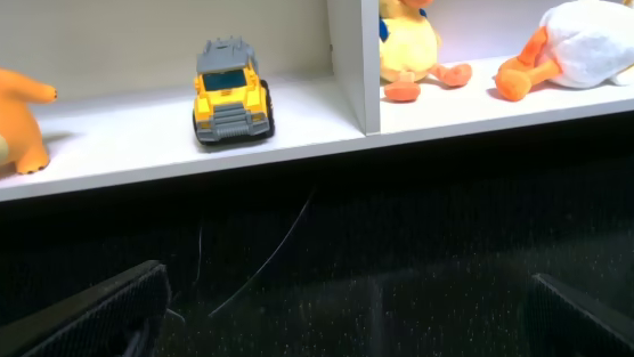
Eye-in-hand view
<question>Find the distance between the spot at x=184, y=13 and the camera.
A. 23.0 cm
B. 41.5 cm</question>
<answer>B. 41.5 cm</answer>
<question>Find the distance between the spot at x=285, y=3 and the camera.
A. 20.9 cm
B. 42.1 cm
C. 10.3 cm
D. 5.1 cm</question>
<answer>B. 42.1 cm</answer>
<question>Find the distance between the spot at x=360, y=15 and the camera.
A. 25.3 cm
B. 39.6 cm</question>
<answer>A. 25.3 cm</answer>
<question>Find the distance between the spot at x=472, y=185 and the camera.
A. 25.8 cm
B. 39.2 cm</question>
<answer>B. 39.2 cm</answer>
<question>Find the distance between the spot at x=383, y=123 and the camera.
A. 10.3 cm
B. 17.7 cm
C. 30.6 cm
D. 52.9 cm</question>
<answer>C. 30.6 cm</answer>
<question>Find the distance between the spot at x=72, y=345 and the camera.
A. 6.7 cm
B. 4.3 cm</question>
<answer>A. 6.7 cm</answer>
